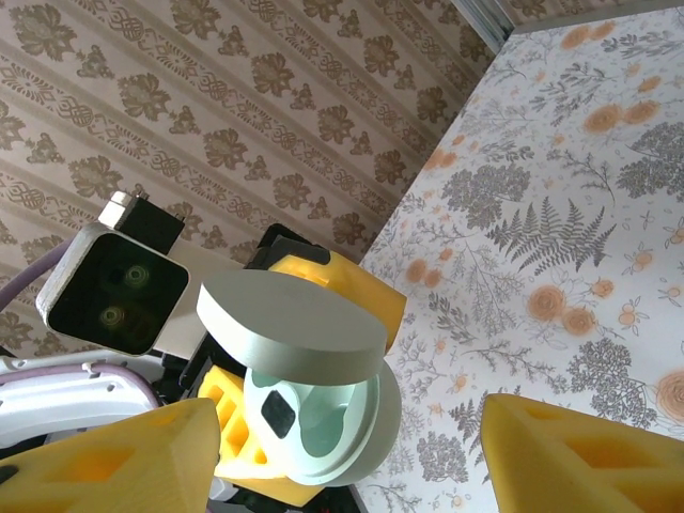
Input: to get to the lid seen at (283, 325), which way does the gripper go and how far on each axis
(in inches) Leave out the unit. Count right and up and forward as positive.
Output: [-0.6, 0.5, 0.7]
